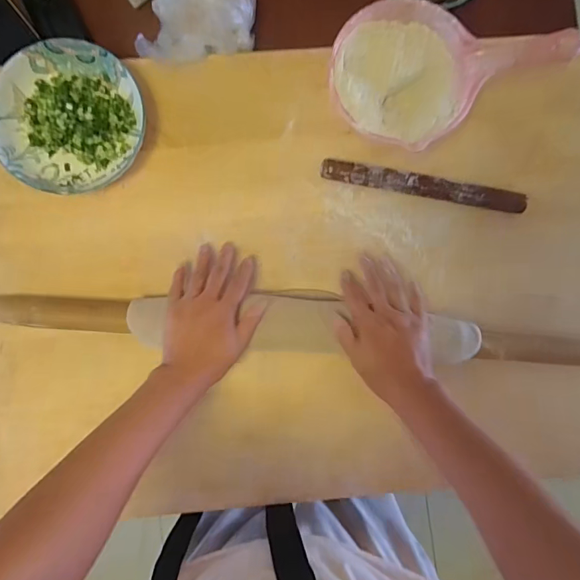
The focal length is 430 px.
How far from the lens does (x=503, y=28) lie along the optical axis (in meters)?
0.629

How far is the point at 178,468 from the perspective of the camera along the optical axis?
21.16 inches

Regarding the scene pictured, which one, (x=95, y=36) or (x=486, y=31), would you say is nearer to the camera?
(x=95, y=36)

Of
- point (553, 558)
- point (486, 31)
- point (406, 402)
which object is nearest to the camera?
point (553, 558)

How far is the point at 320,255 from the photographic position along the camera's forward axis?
53.1 centimetres

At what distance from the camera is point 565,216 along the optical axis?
0.519 m

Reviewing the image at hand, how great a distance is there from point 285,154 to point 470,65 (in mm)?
231

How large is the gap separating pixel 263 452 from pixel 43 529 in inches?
10.85

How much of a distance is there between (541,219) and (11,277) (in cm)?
64.0

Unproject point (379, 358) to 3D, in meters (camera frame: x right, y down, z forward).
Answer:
(0.095, 0.070, 0.463)

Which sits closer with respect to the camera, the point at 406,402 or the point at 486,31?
the point at 406,402

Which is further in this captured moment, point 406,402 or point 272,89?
point 272,89

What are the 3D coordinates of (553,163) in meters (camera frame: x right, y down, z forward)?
(0.323, -0.157, 0.515)

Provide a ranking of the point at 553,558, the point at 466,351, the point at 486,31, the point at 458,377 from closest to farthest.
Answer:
the point at 553,558
the point at 466,351
the point at 458,377
the point at 486,31

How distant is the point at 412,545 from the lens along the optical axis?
57.3 centimetres

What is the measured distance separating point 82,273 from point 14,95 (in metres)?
0.220

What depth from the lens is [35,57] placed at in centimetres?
48.0

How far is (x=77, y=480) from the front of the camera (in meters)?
0.355

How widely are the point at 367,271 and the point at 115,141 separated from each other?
1.106 ft

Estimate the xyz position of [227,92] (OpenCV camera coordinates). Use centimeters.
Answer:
(-7.7, -24.8, 52.0)

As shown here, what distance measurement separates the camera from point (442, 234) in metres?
0.530

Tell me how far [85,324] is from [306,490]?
330mm

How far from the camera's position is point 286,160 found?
1.752ft
